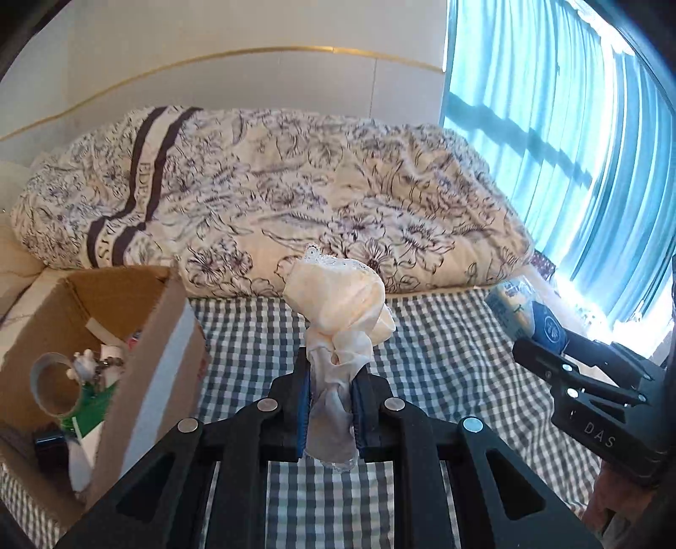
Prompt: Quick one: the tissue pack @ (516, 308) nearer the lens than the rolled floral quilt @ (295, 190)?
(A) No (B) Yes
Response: (B)

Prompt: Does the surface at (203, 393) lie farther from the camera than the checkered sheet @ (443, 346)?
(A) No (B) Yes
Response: (A)

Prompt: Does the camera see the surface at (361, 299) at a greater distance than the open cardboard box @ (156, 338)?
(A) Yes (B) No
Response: (B)

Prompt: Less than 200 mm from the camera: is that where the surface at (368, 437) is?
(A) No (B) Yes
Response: (B)

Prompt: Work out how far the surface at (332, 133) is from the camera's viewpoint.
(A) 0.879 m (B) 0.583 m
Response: (B)

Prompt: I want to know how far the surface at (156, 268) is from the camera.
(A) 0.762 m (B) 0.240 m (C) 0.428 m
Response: (B)

